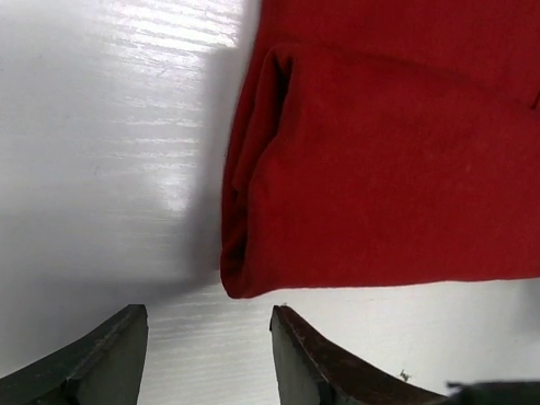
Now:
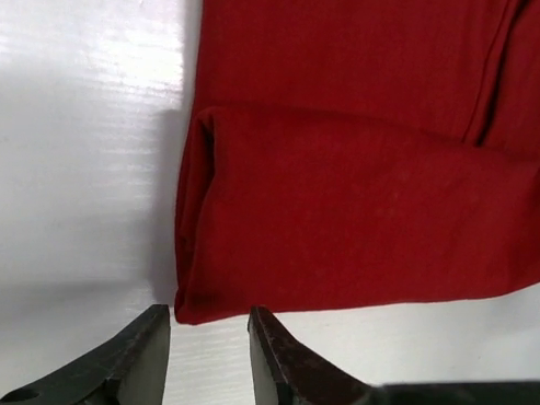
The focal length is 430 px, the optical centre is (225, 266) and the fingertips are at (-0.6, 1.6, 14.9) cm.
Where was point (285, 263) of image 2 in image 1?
[343, 233]
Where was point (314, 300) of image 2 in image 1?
[373, 276]
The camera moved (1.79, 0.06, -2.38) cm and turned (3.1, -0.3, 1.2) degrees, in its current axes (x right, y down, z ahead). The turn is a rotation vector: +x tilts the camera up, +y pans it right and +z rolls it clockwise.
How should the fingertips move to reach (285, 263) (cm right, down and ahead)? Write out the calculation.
Match in image 1: (343, 233)
Lens distortion: small
Without the rotation = (343, 233) rotated by (-3.1, 0.3, -1.2) degrees = (345, 254)
Parallax in x = 345 − 285 = 60 px
Pixels from centre = 345 − 225 = 120 px
Depth = (focal length × move right − pixels from centre × move ahead) ÷ parallax = (430 × 1.79 − 120 × (-2.38)) ÷ 60 = (769.7 − (-285.6)) ÷ 60 = 1055.3 ÷ 60 = 17.6 cm
Right of the camera = (x − centre x) × depth ÷ focal length = (285 − 225) × 17.6 ÷ 430 = 2.5 cm
Down from the camera = (y − centre y) × depth ÷ focal length = (263 − 266) × 17.6 ÷ 430 = -0.1 cm
Offset = (right, down, depth) − fingertips = (2.5, -0.1, 17.6) − (-0.6, 1.6, 14.9) = (3.1, -1.7, 2.7) cm
If I closed now, would that point be between the fingertips? no
